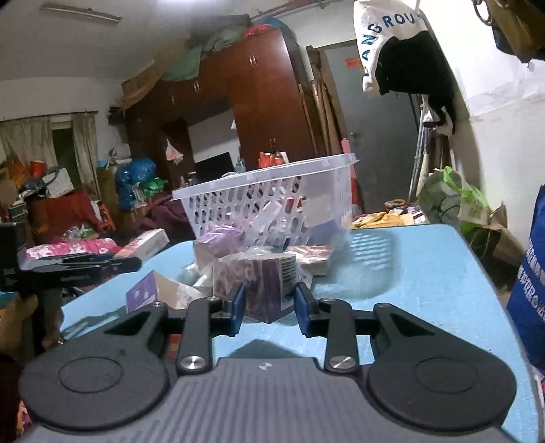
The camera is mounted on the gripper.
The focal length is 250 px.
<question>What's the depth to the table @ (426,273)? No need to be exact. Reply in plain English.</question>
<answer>Roughly 23 cm.</answer>
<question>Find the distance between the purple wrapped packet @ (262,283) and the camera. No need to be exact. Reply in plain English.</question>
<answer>I'd estimate 13 cm.</answer>
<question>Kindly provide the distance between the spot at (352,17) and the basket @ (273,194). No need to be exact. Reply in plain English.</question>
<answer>Somewhere around 312 cm.</answer>
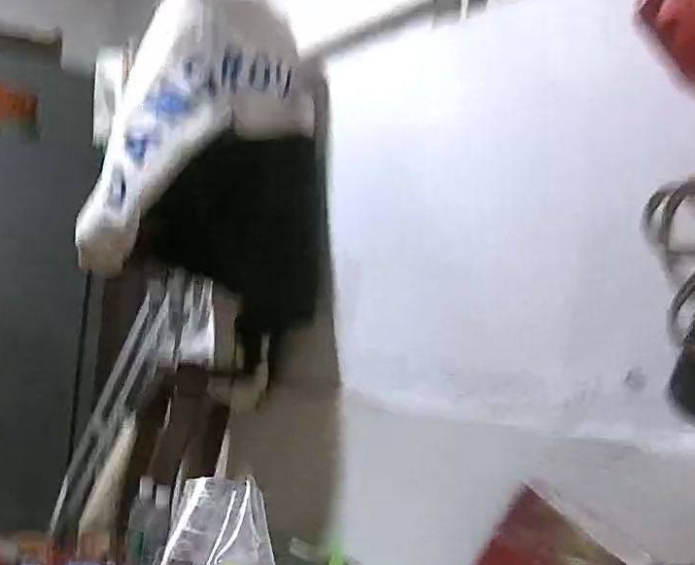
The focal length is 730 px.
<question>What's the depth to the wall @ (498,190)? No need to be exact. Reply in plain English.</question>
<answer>Roughly 109 cm.</answer>
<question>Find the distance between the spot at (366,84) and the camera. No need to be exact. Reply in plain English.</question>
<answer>I'd estimate 138 cm.</answer>
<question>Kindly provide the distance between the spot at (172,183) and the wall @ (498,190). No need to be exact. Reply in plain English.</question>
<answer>Somewhere around 52 cm.</answer>
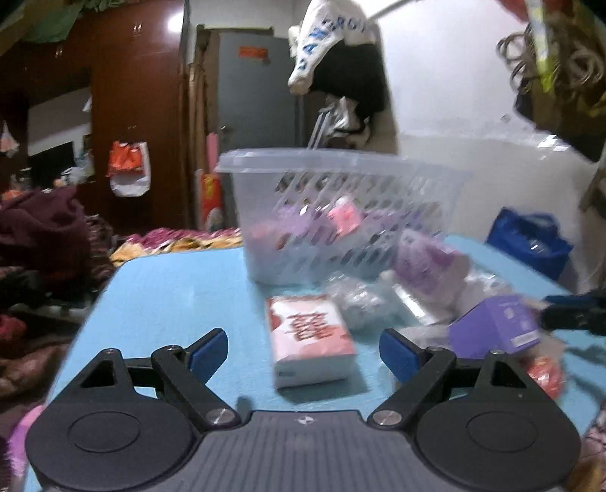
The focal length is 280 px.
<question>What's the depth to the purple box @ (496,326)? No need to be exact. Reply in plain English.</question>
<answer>Roughly 13 cm.</answer>
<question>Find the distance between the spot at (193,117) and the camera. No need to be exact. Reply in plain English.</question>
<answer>I'd estimate 210 cm.</answer>
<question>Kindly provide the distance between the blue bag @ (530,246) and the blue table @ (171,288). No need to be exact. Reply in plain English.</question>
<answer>Somewhere around 78 cm.</answer>
